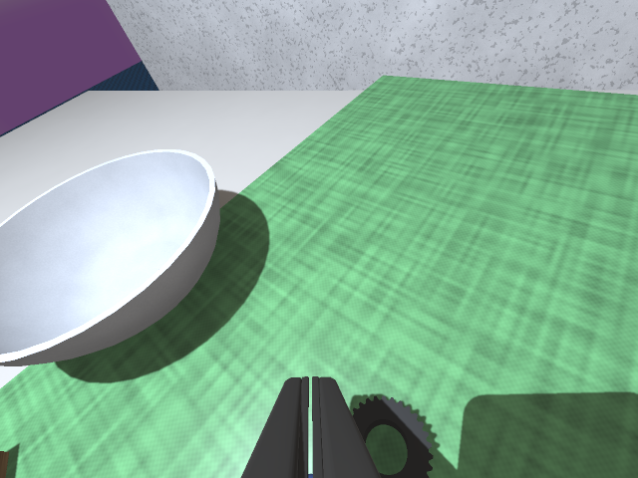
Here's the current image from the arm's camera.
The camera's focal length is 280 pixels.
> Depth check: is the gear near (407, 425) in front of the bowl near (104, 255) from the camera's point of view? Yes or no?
Yes.
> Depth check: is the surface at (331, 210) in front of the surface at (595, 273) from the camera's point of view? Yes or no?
No.
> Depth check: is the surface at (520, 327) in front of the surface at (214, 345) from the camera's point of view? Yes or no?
Yes.
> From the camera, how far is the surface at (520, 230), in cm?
Roughly 14.2 centimeters.
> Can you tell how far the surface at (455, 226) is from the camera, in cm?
Roughly 15.1 centimeters.
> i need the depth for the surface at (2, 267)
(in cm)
14.7 centimeters.
